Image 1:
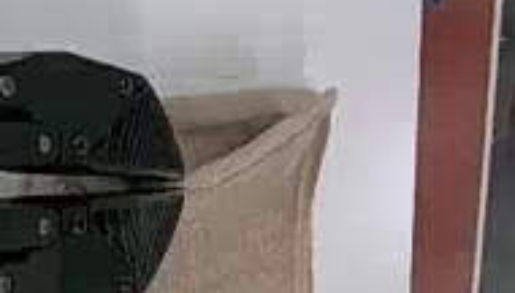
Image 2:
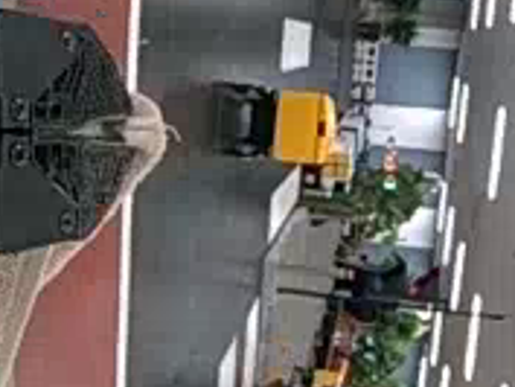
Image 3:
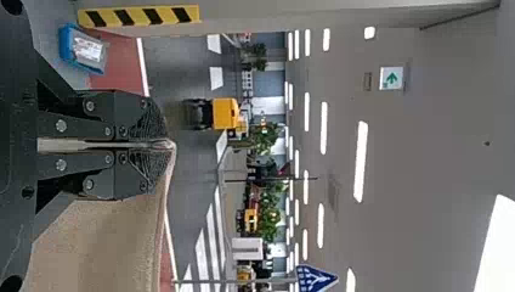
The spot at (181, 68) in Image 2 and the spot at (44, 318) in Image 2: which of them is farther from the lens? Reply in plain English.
The spot at (181, 68) in Image 2 is the farther one.

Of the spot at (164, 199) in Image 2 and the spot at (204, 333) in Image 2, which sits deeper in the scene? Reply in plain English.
The spot at (204, 333) in Image 2 is farther.

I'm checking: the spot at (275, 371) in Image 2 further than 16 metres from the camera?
No

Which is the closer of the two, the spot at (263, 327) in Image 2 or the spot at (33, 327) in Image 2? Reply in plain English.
It looks like the spot at (33, 327) in Image 2 is nearer.

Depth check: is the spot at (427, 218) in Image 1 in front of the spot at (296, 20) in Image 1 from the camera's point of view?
No

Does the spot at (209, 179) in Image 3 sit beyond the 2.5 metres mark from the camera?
Yes

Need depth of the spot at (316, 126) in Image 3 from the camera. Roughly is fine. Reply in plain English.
Maybe 7.2 metres.

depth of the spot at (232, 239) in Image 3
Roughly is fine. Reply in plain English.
Looks like 7.8 metres.

